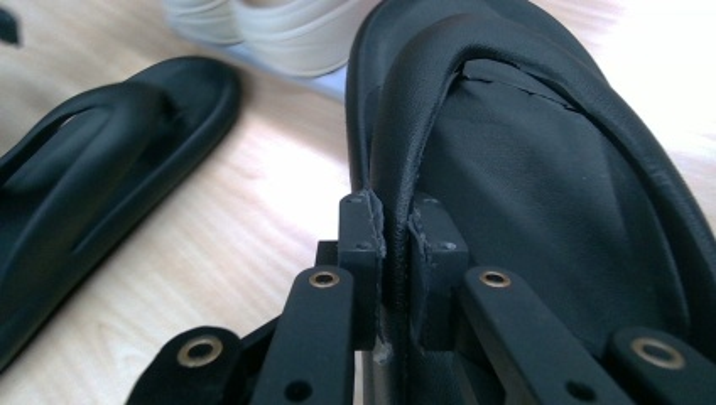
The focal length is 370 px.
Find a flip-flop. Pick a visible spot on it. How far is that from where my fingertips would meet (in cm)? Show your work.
Where the fingertips would meet: pixel (386, 223), depth ≈ 11.2 cm
Flip-flop: pixel (120, 142), depth ≈ 21.1 cm
Ahead = object depth - fingertip depth = 21.1 - 11.2 = 9.9 cm
Right of the fingertips ≈ -14.5 cm
Down from the fingertips ≈ -4.1 cm
Distance = sqrt(ahead^2 + right^2 + down^2) = sqrt(9.9^2 + (-14.5)^2 + (-4.1)^2) = 18.0 cm
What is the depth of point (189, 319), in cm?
21.2
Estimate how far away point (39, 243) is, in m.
0.20
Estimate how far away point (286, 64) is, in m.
0.25
